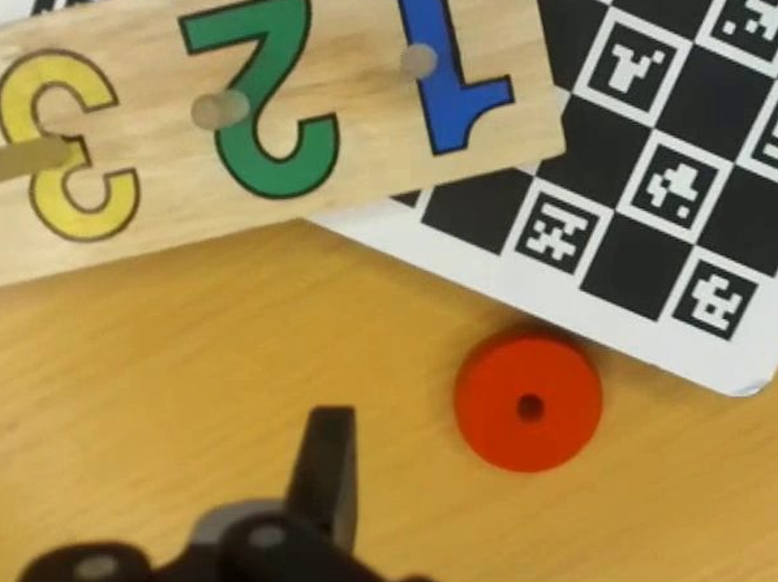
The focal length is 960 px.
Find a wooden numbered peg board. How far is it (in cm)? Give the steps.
Pixel: (289, 29)
Edges: (45, 16), (109, 260)
Size in pixels = sqrt((109 - 45)^2 + (260 - 16)^2) = 252 px
Actual size ≈ 5.3 cm
Distance from the camera = focal length * actual size / size in pixels = 960 * 5.3 / 252 = 20.2 cm
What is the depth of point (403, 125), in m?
0.202
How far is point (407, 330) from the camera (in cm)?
24.1
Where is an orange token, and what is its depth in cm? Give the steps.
Pixel: (527, 387)
Edges: (455, 401), (602, 401)
Size in pixels = 602 - 455 = 147 px
Actual size ≈ 3.7 cm
Distance from the camera = focal length * actual size / size in pixels = 960 * 3.7 / 147 = 24.2 cm
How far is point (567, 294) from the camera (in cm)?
22.3
